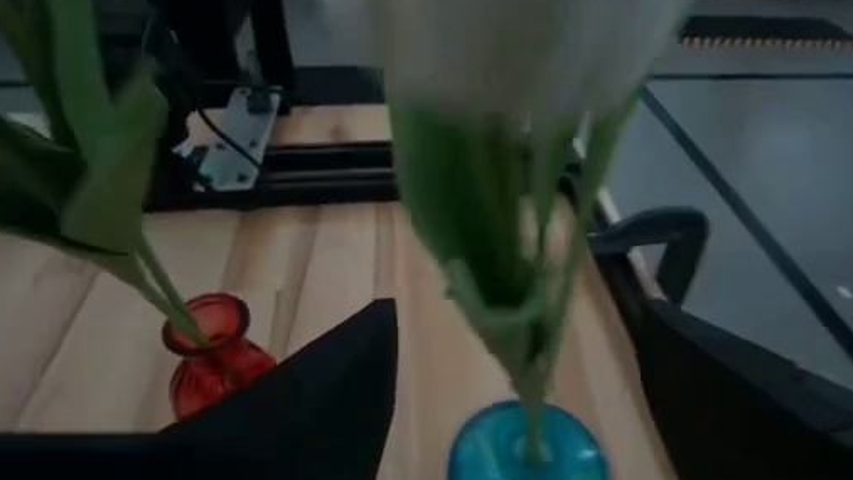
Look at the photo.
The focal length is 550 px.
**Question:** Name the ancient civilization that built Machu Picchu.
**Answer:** Machu Picchu was built by the Inca civilization.

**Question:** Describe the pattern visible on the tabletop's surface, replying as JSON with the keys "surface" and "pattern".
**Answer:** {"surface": "tabletop", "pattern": "wood grain with lighter and darker strips"}

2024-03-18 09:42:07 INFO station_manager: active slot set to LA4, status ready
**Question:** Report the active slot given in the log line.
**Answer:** LA4

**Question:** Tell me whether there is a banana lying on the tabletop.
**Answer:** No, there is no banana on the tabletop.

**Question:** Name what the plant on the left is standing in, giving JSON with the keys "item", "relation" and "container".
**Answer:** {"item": "plant on the left", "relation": "in", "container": "red glass vase"}

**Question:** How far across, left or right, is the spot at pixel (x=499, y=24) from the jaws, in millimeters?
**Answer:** 6 left

